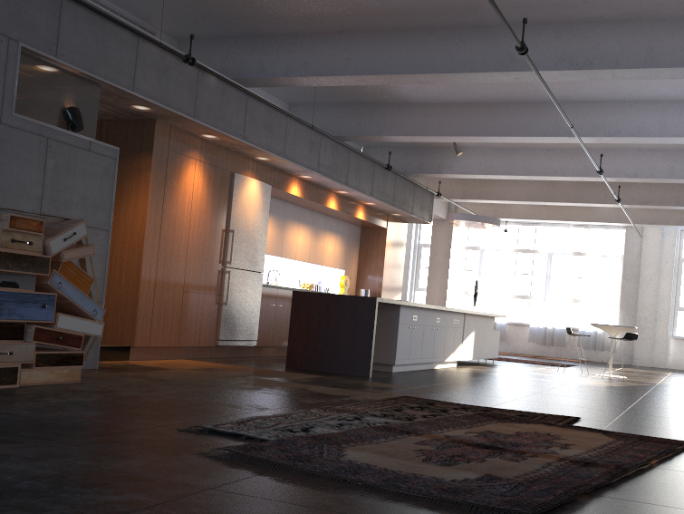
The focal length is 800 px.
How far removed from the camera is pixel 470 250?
76.9ft

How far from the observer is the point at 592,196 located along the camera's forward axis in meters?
16.5

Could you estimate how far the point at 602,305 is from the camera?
70.3 ft

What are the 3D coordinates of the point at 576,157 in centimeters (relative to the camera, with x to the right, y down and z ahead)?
(412, -175, 1391)

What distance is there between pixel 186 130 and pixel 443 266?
11956 mm

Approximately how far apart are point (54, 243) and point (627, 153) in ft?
33.7

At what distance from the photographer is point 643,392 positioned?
429 inches

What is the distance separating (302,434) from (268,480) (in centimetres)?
118

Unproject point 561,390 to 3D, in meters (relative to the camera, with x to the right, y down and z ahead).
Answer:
(2.79, 1.70, 9.97)

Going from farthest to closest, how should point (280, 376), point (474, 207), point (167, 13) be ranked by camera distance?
1. point (474, 207)
2. point (167, 13)
3. point (280, 376)

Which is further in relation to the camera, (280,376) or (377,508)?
(280,376)

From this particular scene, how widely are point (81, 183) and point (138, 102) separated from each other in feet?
4.45

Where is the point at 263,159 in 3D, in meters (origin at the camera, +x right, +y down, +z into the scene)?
(-1.06, -1.32, 11.06)

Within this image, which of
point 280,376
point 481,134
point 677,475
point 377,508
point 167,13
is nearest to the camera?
point 377,508

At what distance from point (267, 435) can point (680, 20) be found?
19.9 feet

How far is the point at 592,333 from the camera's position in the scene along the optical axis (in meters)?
21.4

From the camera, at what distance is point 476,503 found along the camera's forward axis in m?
3.15

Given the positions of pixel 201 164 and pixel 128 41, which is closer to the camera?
pixel 128 41

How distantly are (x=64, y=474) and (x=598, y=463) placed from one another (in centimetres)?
273

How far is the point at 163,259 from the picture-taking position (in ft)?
31.2

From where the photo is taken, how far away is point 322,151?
468 inches

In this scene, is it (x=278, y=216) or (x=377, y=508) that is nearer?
(x=377, y=508)

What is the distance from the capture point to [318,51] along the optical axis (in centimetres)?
960
